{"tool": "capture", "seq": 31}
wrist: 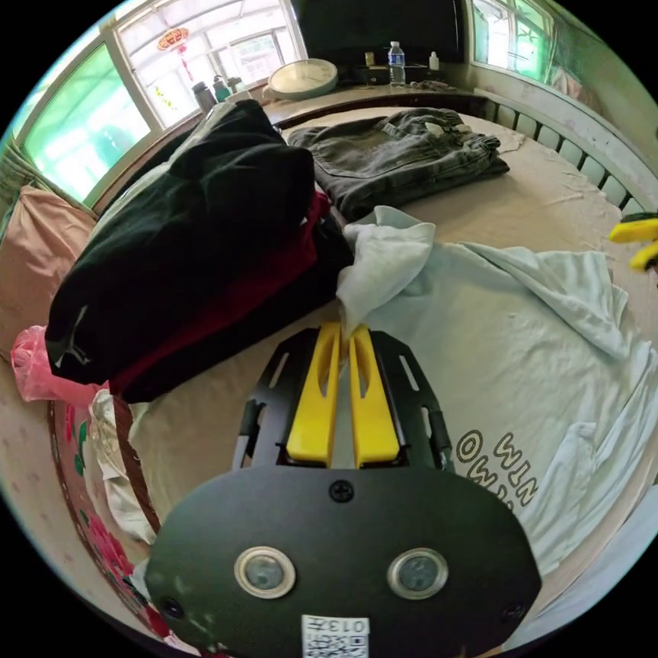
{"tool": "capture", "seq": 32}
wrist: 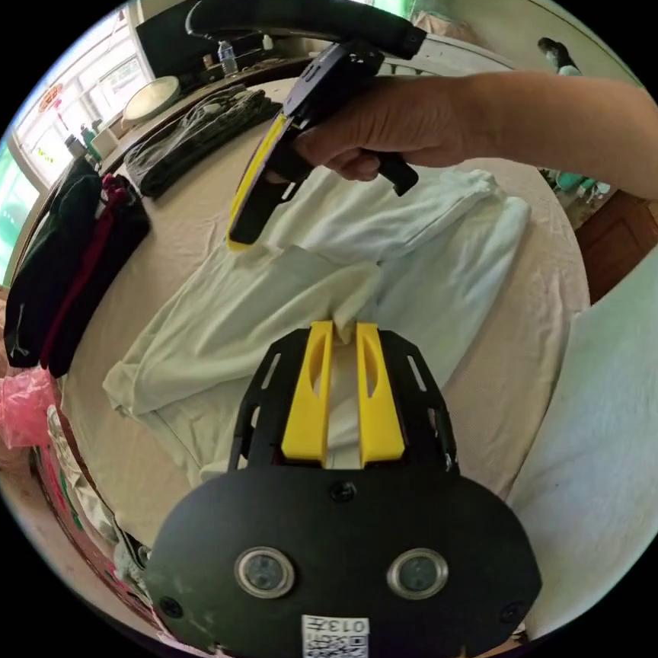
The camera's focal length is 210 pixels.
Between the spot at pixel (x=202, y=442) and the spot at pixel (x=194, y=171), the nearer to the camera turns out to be the spot at pixel (x=202, y=442).
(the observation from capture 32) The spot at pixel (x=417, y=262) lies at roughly 21.1cm from the camera.
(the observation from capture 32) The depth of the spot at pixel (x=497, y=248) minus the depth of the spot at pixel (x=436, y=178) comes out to -4.0cm.
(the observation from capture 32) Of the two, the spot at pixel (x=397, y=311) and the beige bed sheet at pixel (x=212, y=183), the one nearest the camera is the spot at pixel (x=397, y=311).
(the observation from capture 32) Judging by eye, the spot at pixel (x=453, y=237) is 21.7cm from the camera.
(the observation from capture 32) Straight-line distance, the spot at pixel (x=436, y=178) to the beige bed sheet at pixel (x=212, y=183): 36.7cm.
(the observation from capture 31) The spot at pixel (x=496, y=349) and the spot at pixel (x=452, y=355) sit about 5.2cm from each other.
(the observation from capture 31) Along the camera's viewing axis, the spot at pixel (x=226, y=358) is 24.3cm out.
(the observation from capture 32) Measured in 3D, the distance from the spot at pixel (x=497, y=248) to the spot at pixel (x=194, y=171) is 53.9cm.
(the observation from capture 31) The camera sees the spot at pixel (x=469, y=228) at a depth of 24.3cm.
